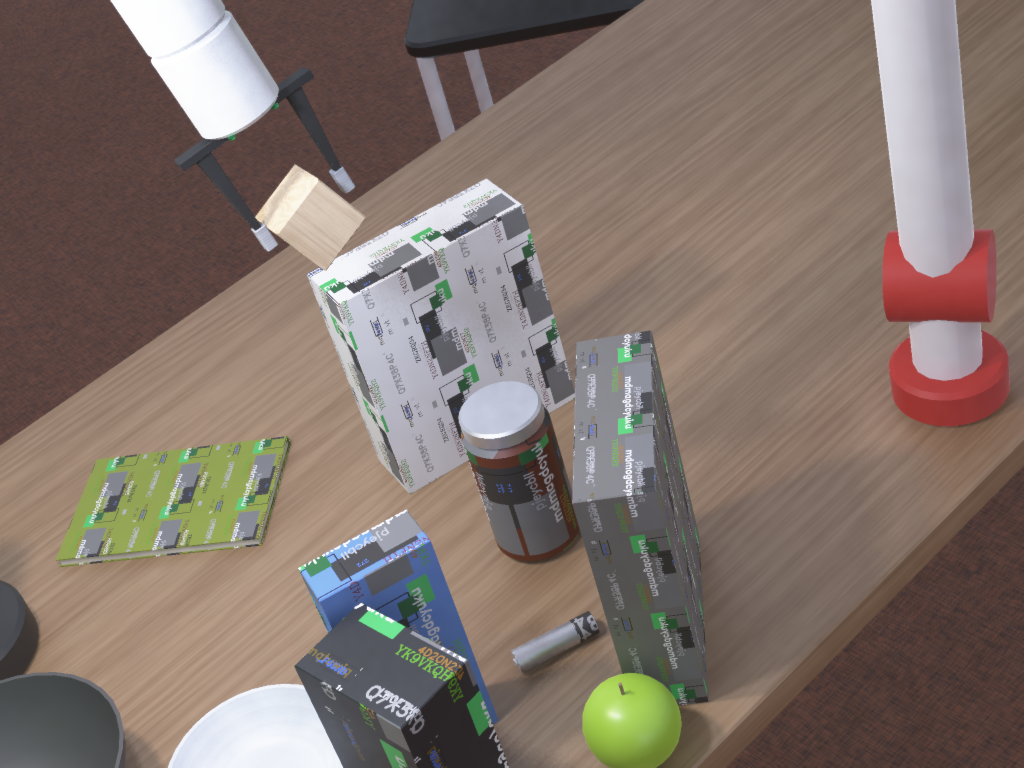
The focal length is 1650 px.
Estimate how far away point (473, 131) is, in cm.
183.2
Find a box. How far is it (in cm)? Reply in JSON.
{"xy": [441, 326], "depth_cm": 132.4}
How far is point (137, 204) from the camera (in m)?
3.49
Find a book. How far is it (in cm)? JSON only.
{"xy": [176, 502], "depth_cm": 144.1}
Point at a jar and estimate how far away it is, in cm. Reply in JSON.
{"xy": [518, 470], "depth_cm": 122.7}
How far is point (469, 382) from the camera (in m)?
1.37
